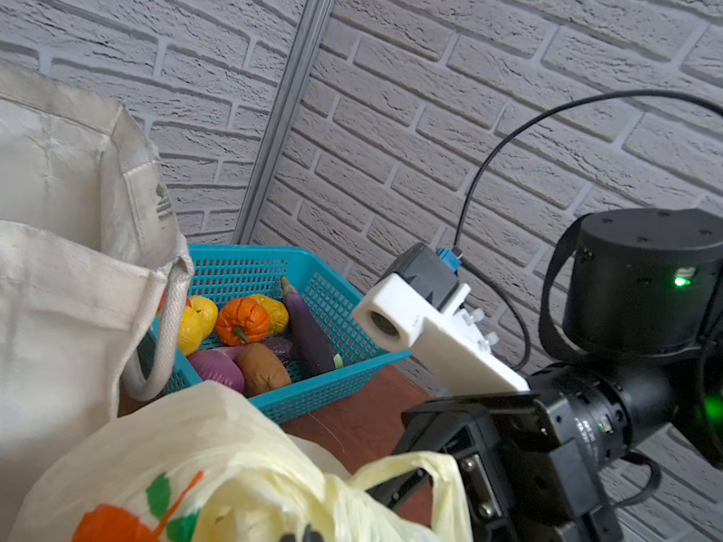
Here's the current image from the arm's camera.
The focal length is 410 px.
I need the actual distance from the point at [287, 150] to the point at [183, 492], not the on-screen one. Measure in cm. 79
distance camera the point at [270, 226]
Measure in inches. 34
